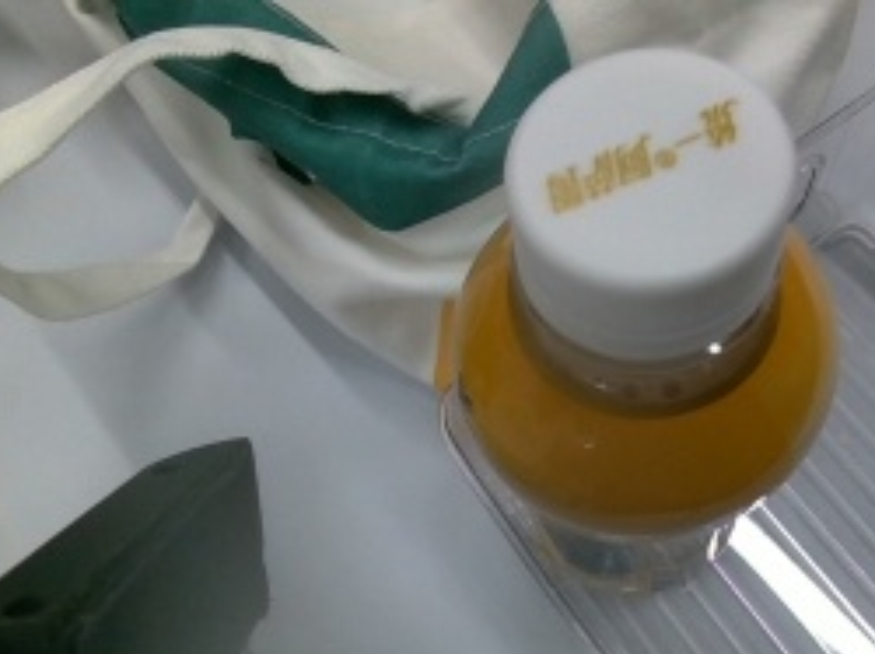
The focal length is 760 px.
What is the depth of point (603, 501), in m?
0.108
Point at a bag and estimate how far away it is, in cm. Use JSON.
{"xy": [369, 99], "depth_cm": 19.1}
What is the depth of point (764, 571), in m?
0.225
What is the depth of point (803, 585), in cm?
22.3
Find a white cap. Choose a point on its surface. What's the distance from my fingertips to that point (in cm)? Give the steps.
Where the fingertips would meet: at (601, 477), depth ≈ 11.2 cm
White cap: at (652, 145), depth ≈ 7.9 cm
Ahead = object depth - fingertip depth = 7.9 - 11.2 = -3.3 cm
Right of the fingertips ≈ 0.3 cm
Down from the fingertips ≈ -3.7 cm
Straight-line distance = √(ahead² + right² + down²) = √((-3.3)² + 0.3² + (-3.7)²) = 5.0 cm
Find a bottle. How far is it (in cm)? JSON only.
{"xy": [638, 379], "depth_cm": 9.1}
